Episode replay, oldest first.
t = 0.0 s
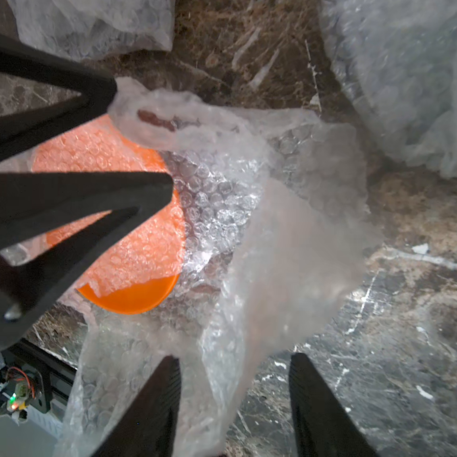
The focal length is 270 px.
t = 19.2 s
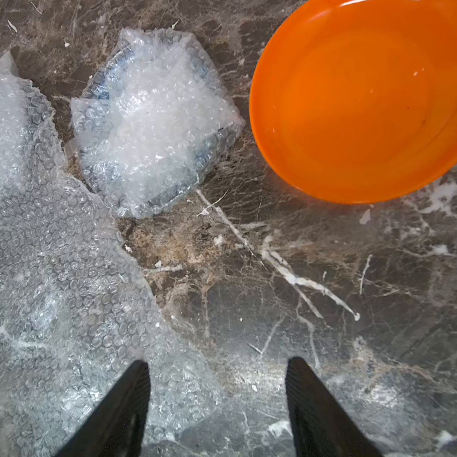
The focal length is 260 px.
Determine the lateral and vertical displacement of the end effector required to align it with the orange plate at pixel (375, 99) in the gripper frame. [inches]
right by 4.6 inches, up by 3.2 inches

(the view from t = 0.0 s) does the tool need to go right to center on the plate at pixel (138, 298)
no

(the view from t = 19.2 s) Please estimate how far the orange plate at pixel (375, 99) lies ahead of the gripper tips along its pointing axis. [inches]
5.8 inches

